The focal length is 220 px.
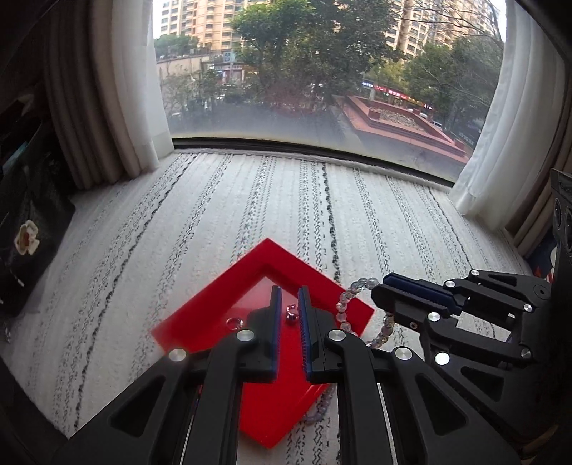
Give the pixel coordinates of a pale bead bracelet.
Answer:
(322, 405)

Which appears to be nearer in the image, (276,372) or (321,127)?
(276,372)

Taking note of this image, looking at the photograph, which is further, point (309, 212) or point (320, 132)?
point (320, 132)

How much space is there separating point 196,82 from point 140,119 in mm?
188

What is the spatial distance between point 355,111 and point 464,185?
40.1cm

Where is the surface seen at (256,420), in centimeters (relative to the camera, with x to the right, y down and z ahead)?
(-3.3, 20.9, 18.7)

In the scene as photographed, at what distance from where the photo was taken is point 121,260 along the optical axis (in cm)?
30.6

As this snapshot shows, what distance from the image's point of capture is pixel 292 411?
0.196 meters

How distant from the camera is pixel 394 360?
0.206ft

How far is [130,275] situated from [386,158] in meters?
0.710

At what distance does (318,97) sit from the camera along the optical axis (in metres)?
0.488

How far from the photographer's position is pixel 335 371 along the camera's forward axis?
6.5cm

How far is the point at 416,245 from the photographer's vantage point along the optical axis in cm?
40.7

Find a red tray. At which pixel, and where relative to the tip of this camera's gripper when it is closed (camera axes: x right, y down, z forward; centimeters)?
[211,303], offset (-9.5, 5.0, 13.4)

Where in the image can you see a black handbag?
(24, 235)

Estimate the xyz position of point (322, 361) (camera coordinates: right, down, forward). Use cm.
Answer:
(1.3, 4.4, 7.0)

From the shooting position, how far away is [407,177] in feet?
1.921

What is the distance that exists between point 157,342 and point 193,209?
0.870 ft

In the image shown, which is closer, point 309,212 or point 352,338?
point 352,338

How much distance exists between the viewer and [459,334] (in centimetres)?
7.5

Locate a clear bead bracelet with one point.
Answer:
(348, 297)
